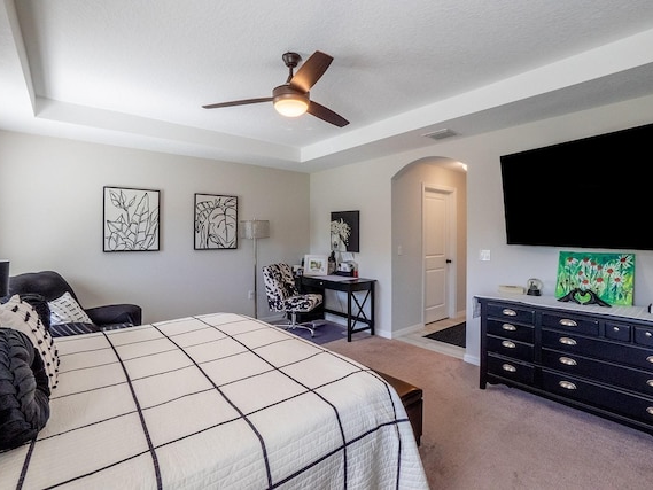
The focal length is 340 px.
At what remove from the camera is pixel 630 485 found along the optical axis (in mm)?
1786

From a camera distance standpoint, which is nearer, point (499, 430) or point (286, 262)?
point (499, 430)

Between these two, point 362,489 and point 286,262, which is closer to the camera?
point 362,489

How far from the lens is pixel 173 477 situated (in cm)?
93

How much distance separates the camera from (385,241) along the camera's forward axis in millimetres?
4479

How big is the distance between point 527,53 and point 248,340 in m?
2.65

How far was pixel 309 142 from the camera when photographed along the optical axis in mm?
4467

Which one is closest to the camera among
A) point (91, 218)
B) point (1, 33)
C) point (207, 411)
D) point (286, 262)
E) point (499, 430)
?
point (207, 411)

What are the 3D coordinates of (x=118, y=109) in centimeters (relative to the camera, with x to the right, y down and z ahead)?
(-202, -132, 332)

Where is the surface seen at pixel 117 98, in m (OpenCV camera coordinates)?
(-1.87, -1.32, 3.06)

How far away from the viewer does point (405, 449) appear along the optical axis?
55.1 inches

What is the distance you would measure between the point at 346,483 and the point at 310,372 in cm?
47

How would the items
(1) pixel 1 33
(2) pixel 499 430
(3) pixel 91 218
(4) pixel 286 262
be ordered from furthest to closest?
(4) pixel 286 262 → (3) pixel 91 218 → (2) pixel 499 430 → (1) pixel 1 33

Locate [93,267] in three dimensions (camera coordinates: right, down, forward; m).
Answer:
(-2.60, 0.26, 3.81)

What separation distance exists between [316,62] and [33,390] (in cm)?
198

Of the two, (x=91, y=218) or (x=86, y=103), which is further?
(x=91, y=218)

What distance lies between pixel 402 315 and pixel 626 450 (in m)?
2.66

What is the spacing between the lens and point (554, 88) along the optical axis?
239 centimetres

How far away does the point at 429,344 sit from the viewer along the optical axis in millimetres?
4147

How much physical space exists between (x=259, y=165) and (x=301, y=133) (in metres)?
1.15

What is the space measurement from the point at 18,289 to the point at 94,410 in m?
2.43

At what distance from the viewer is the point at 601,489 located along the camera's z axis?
5.78 feet

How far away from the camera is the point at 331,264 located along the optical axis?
5090mm
